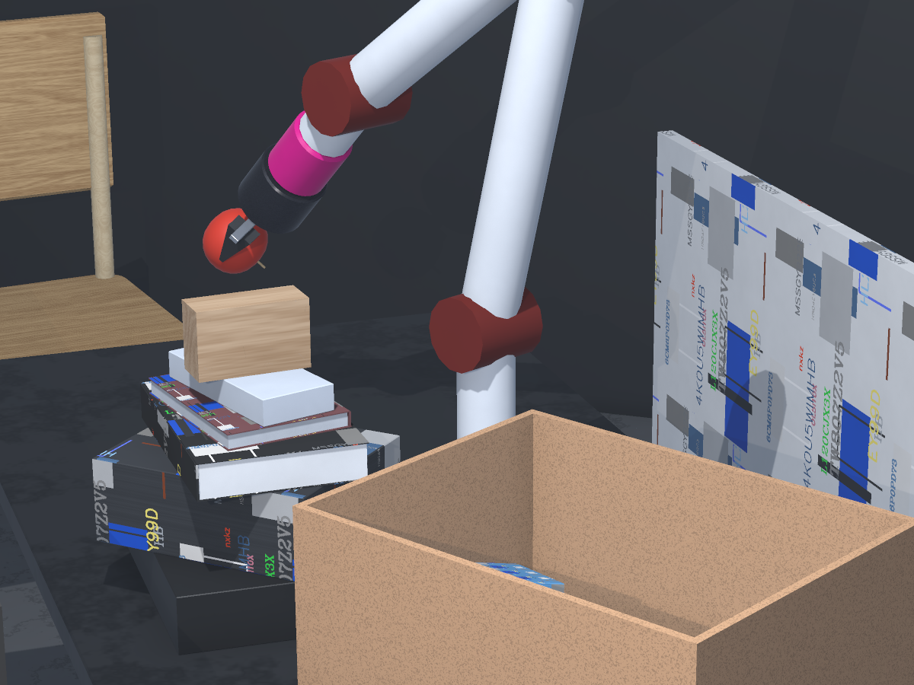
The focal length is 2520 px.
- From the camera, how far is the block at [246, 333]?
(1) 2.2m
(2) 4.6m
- 1
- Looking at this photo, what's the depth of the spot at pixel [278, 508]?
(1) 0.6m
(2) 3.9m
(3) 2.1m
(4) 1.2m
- 3
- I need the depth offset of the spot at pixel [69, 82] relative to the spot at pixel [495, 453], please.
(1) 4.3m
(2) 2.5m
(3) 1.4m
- 3
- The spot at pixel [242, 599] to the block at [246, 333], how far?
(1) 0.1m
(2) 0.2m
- 2
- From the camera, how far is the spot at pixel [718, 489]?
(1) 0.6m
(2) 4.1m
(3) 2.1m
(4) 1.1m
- 3
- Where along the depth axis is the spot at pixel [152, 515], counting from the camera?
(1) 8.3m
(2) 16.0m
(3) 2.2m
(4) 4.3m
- 3
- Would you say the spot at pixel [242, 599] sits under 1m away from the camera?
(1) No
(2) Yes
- 1
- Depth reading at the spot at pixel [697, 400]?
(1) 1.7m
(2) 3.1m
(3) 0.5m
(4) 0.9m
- 2
